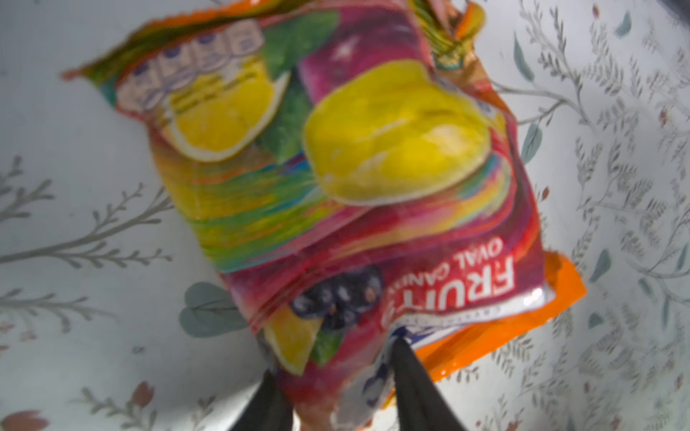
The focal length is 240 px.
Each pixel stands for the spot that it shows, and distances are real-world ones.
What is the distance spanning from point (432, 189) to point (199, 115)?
61 mm

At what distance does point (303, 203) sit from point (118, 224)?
2.43 inches

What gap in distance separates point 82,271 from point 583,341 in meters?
0.287

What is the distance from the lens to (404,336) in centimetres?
8.3

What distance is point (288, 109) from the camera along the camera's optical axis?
59 millimetres

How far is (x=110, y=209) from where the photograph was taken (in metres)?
0.074

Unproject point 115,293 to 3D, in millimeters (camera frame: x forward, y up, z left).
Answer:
(76, -23, 72)

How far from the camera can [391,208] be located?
6.2cm

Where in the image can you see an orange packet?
(523, 327)

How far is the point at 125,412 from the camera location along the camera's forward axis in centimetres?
7.8

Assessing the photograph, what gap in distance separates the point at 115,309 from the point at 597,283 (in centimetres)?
28.5

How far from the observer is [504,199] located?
0.222 feet

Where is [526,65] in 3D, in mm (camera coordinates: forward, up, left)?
(142, 82, -106)

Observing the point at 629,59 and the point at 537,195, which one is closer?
the point at 537,195

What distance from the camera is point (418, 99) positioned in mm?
62

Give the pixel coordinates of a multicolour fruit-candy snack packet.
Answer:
(372, 167)

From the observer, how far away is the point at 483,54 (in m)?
0.128

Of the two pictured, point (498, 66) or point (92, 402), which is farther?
point (498, 66)

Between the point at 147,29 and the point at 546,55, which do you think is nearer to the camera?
the point at 147,29
